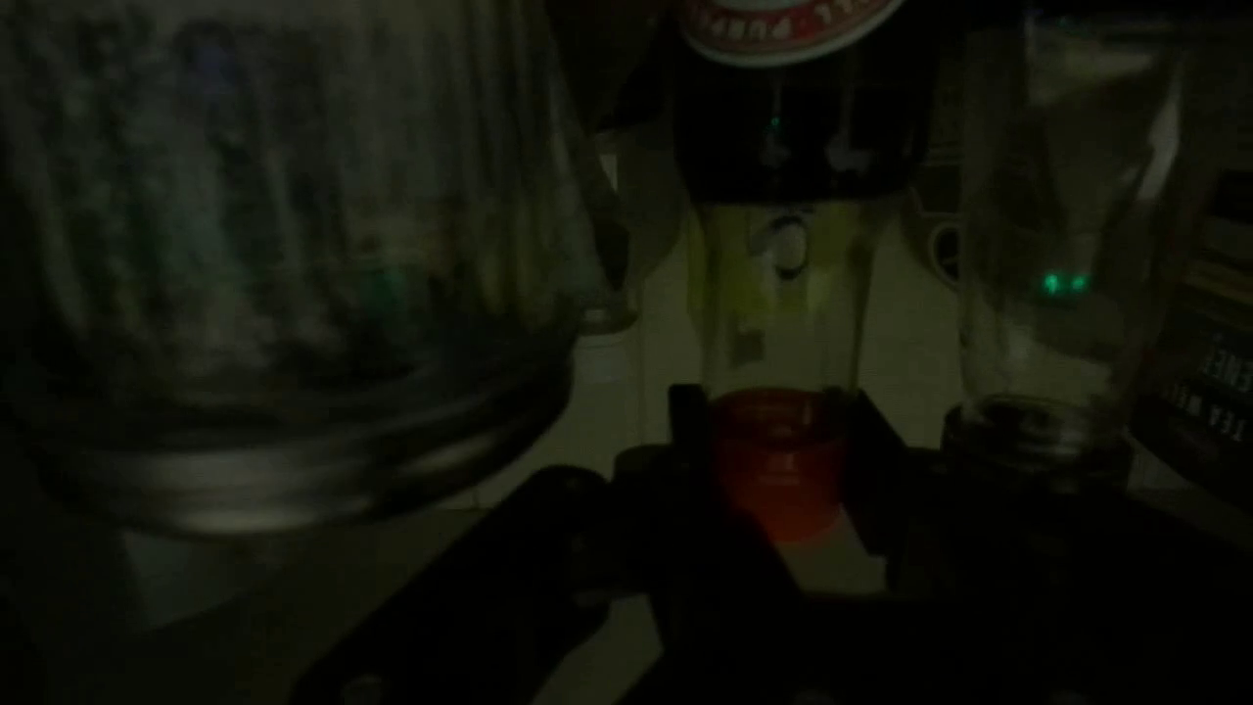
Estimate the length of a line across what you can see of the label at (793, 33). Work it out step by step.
Physical span: about 3.0 cm
Edges: (681, 33), (868, 33)
Apparent span = 868 - 681 = 187 px
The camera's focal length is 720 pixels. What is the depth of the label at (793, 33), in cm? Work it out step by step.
Depth = focal length * physical span / apparent span = 720 * 3.0 / 187 = 11.6 cm
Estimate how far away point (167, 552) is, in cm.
16.1
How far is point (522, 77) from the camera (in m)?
0.095
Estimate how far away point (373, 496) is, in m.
0.083
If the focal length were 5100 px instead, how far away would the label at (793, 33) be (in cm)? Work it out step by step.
Depth = focal length * physical span / apparent span = 5100 * 3.0 / 187 = 81.8 cm
